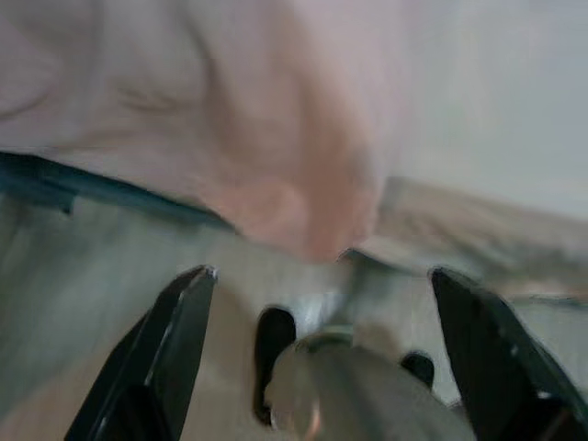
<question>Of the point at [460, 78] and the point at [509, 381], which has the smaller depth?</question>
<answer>The closer one is the point at [509, 381].</answer>
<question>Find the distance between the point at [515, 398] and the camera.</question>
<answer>2.8 inches.</answer>
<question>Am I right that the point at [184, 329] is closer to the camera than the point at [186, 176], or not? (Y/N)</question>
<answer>Y.</answer>
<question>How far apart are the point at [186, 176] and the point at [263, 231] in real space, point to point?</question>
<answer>2.4 inches</answer>
